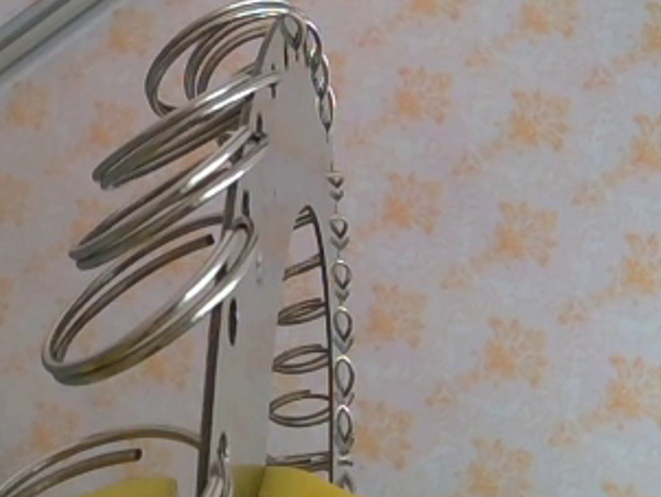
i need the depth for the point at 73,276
0.769 m.
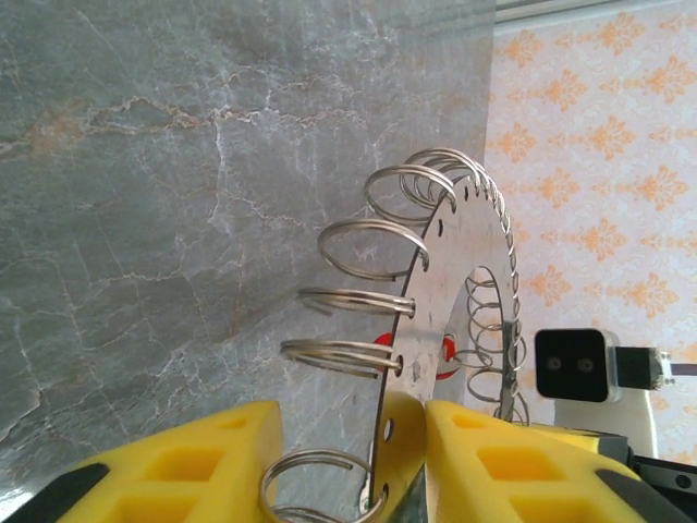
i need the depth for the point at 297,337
0.231 m.
